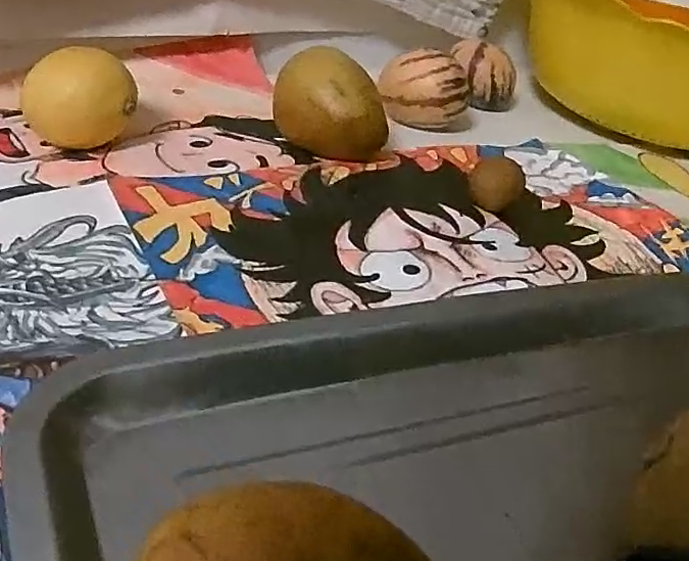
(1) How far is the surface at (383, 476) from where the picture was taken?
Solution: It's roughly 8.2 inches from the lens.
(2) Of the surface at (330, 201) and the surface at (416, 3), which is a longer way from the camera?
Solution: It's the surface at (416, 3).
(3) What's the camera-distance offset of the surface at (443, 209) beyond the surface at (568, 461)?
Solution: Depth difference is 5.3 inches.
(4) Does the gap between the lens and the surface at (348, 32) exceed 9 inches?
Solution: Yes
